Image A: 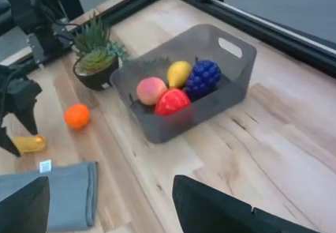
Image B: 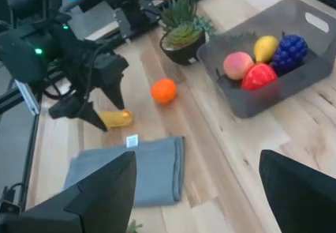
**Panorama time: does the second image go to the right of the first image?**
No.

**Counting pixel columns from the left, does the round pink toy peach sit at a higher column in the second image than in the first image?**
Yes.

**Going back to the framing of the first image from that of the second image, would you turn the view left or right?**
Right.

